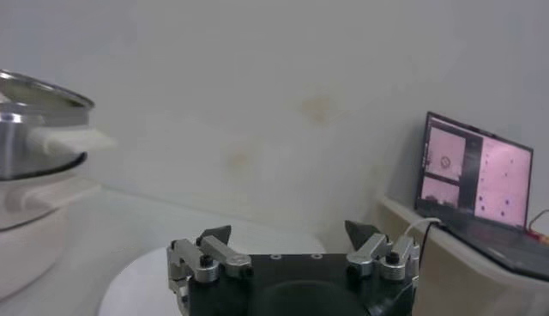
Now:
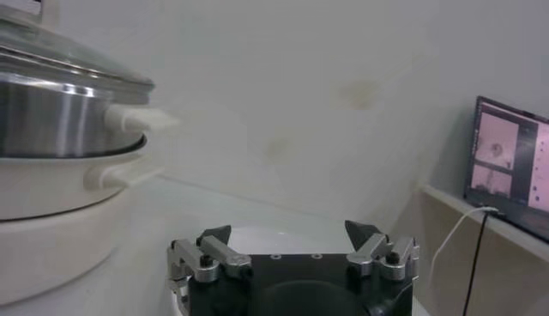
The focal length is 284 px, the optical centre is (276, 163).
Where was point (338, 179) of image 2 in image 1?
[297, 191]
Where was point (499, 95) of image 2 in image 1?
[448, 111]
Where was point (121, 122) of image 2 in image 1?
[43, 146]
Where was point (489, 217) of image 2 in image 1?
[432, 228]
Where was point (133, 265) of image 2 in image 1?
[69, 283]
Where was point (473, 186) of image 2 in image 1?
[424, 197]
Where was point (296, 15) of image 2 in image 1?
[252, 34]
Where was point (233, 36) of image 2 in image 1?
[191, 53]
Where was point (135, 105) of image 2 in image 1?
[67, 126]
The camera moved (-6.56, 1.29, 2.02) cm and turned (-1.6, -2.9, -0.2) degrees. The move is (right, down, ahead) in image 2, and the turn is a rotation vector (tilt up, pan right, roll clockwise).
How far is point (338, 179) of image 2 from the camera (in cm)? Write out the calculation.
Same point in image 1: (297, 191)
Lens distortion: small
With the camera's turn undone = (297, 191) rotated by (1.6, 2.9, 0.2) degrees = (311, 183)
Shift in x = 311 - 338 = -27 px
Pixels from centre = 311 - 276 = 35 px
Depth = (focal length * move right - pixels from centre * move ahead) / shift = (284 * (-6.56) - 35 * 2.02) / (-27) = (-1863.04 - 70.7) / (-27) = -1933.74 / (-27) = 71.6 cm
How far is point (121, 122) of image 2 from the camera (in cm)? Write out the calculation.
Same point in image 1: (43, 146)
Lens distortion: small
With the camera's turn undone = (43, 146) rotated by (1.6, 2.9, 0.2) degrees = (66, 138)
Shift in x = 66 - 121 = -55 px
Pixels from centre = 66 - 276 = -210 px
Depth = (focal length * move right - pixels from centre * move ahead) / shift = (284 * (-6.56) - (-210) * 2.02) / (-55) = (-1863.04 - (-424.2)) / (-55) = -1438.84 / (-55) = 26.2 cm
